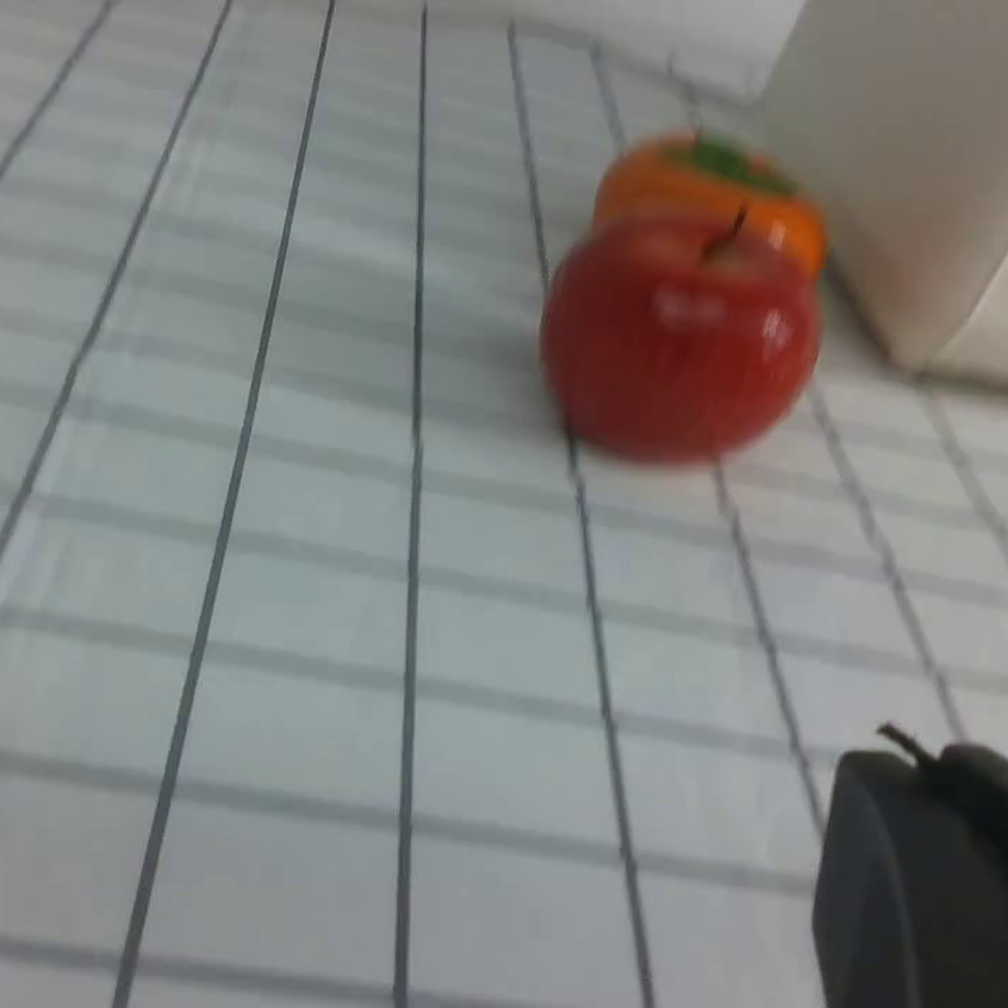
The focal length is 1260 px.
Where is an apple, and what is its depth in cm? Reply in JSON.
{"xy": [681, 319], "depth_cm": 34.2}
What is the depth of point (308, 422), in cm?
36.9
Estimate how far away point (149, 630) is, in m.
0.29
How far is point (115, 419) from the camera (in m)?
0.35
